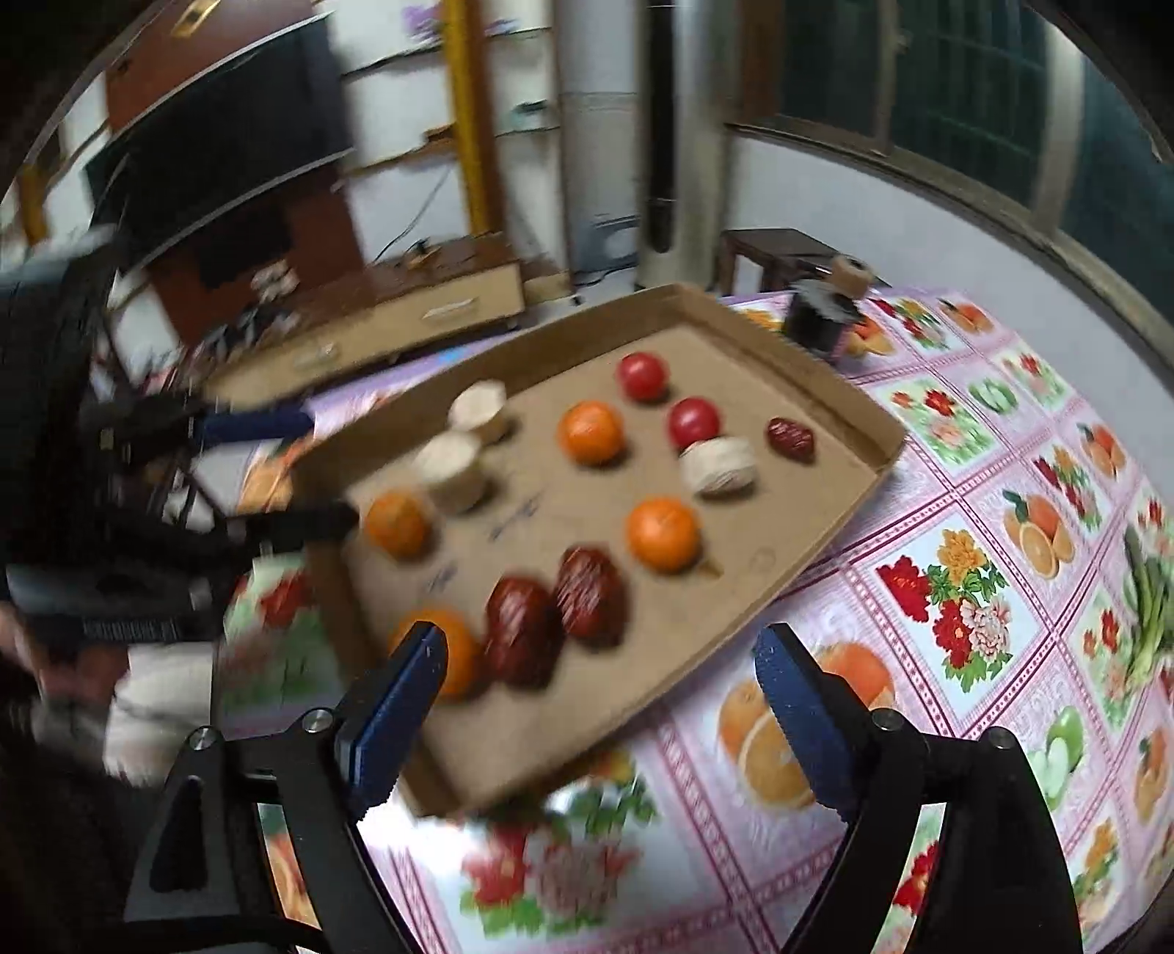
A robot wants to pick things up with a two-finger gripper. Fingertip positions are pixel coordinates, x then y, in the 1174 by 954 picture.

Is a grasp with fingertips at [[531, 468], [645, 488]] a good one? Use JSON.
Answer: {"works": false, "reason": "misses"}

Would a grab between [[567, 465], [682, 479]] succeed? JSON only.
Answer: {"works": false, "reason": "slips"}

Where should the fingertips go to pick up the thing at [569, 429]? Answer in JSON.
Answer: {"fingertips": [[542, 448], [641, 445]]}

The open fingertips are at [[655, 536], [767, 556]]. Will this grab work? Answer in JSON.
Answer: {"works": false, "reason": "finger_hits_object"}

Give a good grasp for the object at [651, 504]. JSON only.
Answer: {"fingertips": [[602, 533], [717, 557]]}

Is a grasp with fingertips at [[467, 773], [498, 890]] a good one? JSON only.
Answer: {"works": false, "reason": "off_balance"}

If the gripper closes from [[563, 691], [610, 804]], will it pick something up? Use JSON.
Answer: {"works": true}

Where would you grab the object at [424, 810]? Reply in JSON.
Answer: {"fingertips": [[581, 707], [615, 772]]}

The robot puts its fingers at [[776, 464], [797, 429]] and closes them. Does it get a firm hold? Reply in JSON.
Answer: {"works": true}

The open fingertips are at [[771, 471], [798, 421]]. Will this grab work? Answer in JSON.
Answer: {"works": true}

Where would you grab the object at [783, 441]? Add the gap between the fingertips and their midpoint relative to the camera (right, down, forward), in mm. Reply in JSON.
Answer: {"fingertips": [[746, 424], [828, 465]], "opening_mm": 56, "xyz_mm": [113, -36, 252]}

